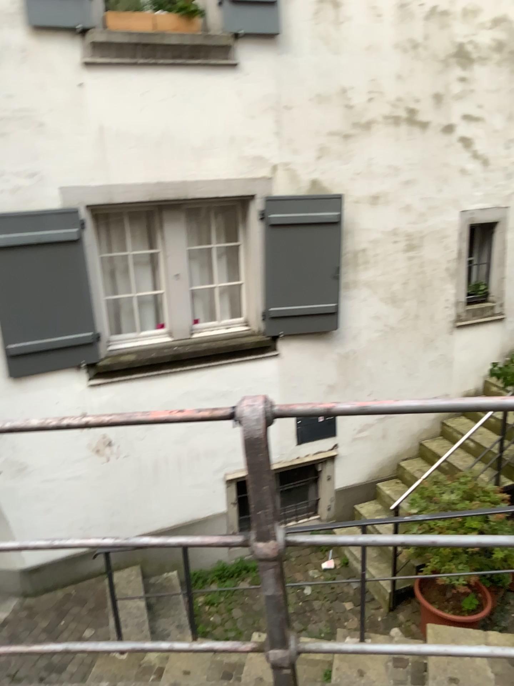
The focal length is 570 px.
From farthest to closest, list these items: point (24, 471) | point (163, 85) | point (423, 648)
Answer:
point (24, 471), point (163, 85), point (423, 648)

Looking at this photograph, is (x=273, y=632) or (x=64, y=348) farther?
(x=64, y=348)

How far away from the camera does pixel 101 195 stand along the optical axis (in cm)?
424

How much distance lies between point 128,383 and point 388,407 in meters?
3.75

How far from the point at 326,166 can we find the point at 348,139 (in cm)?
30

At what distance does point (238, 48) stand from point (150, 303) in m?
2.11

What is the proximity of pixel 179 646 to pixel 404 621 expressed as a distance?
103 inches

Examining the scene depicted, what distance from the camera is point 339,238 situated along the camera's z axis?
500cm

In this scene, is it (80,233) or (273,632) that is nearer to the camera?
(273,632)

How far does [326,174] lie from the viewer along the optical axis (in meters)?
4.86

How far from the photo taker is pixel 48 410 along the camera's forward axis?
432 cm

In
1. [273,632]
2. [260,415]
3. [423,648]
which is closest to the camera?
[260,415]

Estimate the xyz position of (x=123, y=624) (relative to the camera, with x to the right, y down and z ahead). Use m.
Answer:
(-1.02, 2.14, 4.30)

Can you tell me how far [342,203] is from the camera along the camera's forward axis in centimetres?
498

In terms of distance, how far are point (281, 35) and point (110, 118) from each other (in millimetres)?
1509

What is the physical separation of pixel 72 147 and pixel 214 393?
7.39ft

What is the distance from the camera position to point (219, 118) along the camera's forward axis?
4410 millimetres

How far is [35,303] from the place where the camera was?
13.7 feet

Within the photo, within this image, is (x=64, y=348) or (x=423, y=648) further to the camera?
(x=64, y=348)

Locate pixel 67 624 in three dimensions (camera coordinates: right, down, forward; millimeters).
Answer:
(-1495, 2214, 4441)

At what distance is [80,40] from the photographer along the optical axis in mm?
3908

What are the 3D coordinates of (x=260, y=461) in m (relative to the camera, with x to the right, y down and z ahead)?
(0.00, 0.25, 1.19)

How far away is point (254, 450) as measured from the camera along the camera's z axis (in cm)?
119
